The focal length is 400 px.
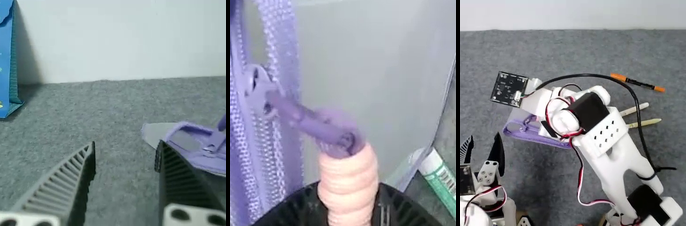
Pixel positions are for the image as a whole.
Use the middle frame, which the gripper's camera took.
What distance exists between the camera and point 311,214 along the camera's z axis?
118 millimetres

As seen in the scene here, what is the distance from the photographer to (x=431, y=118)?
309mm

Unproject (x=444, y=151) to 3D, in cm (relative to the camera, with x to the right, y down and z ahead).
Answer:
(8.5, 3.2, 33.0)

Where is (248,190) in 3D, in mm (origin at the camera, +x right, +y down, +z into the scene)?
(-36, 30, 155)

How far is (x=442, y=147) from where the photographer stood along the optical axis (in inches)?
12.97

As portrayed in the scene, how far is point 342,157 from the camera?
116mm

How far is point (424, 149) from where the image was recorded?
1.026 feet

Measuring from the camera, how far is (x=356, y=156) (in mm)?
117

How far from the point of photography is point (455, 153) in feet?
1.091

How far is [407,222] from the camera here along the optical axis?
110 millimetres

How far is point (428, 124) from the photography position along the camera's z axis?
12.12 inches

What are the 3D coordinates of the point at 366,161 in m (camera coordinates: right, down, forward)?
(0.007, 0.014, 0.119)
